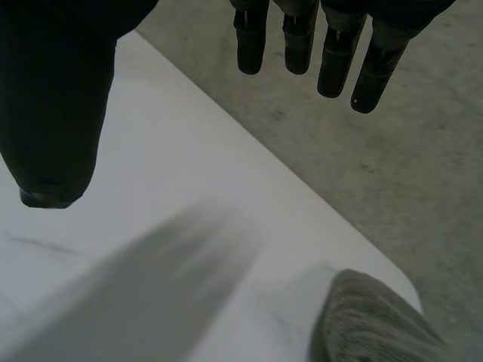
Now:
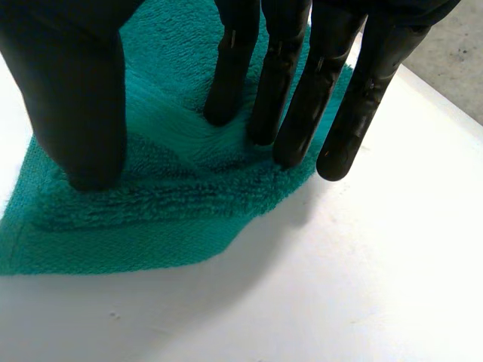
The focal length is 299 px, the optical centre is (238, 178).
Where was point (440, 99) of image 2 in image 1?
[260, 155]
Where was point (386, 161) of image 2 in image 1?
[98, 262]
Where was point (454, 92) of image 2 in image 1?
[277, 147]
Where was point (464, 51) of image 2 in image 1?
[279, 112]
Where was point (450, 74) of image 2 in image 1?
[272, 131]
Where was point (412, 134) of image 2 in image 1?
[176, 212]
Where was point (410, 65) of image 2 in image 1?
[241, 121]
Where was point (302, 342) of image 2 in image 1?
out of view
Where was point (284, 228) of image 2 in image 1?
out of view
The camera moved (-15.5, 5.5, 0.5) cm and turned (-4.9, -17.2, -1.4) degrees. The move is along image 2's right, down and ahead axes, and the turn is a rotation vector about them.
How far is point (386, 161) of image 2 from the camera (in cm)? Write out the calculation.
Match in image 1: (98, 262)
Lens distortion: small
Corrected for the turn = (98, 262) rotated by (4.9, 17.2, 1.4) degrees = (197, 227)
Shift in x = 197 - 386 = -189 px
Pixels from centre = 197 - 238 = -41 px
Depth = (focal length × move right - pixels from centre × move ahead) / shift = (299 × (-15.5) - (-41) × 0.5) / (-189) = (-4634.5 - (-20.5)) / (-189) = -4614 / (-189) = 24.4 cm
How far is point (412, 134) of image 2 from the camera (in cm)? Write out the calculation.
Match in image 1: (176, 212)
Lens distortion: small
Corrected for the turn = (176, 212) rotated by (4.9, 17.2, 1.4) degrees = (266, 185)
Shift in x = 266 - 412 = -146 px
Pixels from centre = 266 - 238 = 28 px
Depth = (focal length × move right - pixels from centre × move ahead) / shift = (299 × (-15.5) - 28 × 0.5) / (-146) = (-4634.5 - 14) / (-146) = -4648.5 / (-146) = 31.8 cm
